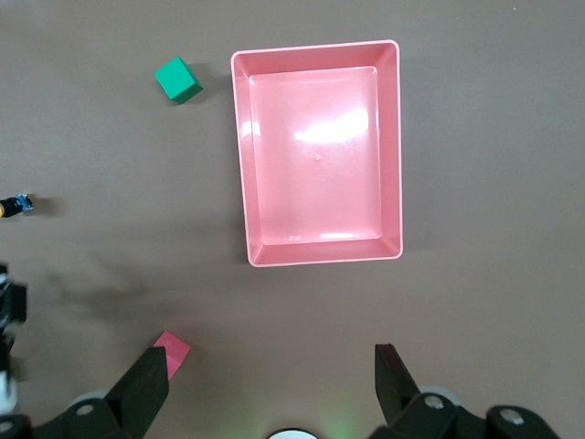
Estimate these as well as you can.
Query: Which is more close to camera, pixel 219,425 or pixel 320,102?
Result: Closer: pixel 320,102
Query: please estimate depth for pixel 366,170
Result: Pixel 366,170 sits about 24 inches away.
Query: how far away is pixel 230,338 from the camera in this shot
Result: 27 inches or so.
